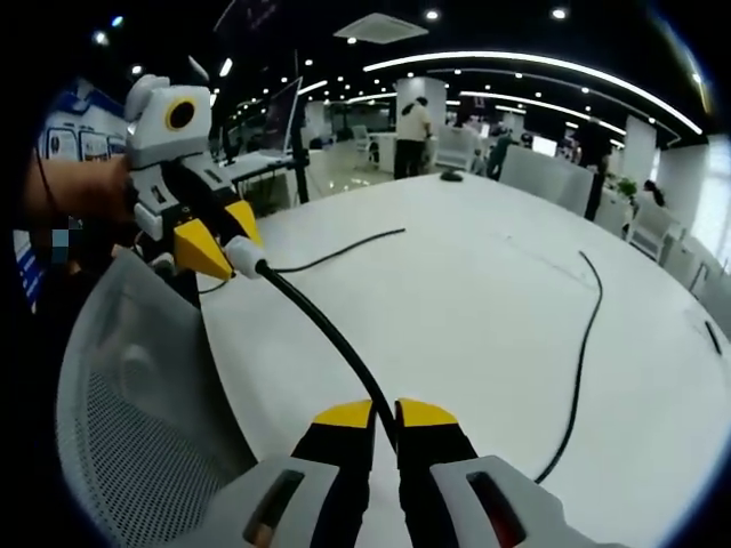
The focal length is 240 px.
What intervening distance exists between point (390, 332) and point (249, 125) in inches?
227.71

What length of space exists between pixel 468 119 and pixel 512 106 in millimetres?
2731

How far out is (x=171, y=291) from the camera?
28.1 centimetres

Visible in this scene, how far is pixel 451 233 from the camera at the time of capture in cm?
51.4

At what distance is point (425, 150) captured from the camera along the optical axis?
10.429 ft

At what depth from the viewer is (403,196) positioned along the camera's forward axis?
718 mm

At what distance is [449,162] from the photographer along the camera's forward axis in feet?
8.96

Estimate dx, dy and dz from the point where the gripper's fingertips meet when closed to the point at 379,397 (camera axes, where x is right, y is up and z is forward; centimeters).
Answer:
(-0.2, 0.5, -1.5)

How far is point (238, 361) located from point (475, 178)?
3.807 ft

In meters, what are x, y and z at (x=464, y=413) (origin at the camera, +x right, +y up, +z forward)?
(0.087, -0.129, 0.202)

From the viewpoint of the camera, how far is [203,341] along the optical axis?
0.28 metres

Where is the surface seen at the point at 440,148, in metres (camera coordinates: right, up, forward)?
(0.828, 1.736, 2.694)

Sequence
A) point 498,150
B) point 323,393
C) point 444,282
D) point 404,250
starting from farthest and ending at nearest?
point 498,150
point 404,250
point 444,282
point 323,393

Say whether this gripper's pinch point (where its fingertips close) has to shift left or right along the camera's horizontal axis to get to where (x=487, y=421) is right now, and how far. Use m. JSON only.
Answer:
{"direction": "right", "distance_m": 0.105}

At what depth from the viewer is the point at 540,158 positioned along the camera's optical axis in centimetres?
83.8

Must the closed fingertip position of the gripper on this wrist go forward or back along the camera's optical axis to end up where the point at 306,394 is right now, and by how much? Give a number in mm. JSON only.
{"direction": "forward", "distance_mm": 98}

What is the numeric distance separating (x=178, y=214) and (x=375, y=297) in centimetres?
27.3

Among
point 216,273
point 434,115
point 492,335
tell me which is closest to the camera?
point 216,273

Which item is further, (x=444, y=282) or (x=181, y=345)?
(x=444, y=282)

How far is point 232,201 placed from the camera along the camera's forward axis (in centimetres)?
14.3

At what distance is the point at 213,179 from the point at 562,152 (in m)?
3.87

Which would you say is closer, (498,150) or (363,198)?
(363,198)

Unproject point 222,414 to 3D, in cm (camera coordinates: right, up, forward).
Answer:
(-17.0, -14.6, 19.8)

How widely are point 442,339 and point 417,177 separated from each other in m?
0.85

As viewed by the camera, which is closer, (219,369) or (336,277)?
(219,369)

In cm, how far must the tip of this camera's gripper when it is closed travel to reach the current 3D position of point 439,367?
14.4

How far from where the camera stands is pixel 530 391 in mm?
211
